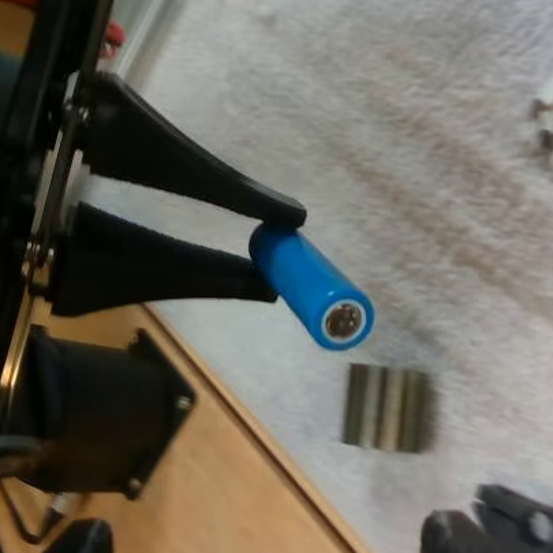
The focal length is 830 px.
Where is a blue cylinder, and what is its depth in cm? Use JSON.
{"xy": [332, 309], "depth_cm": 22.4}
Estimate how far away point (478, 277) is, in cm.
41.0
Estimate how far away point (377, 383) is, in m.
0.402
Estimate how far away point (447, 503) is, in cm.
40.6
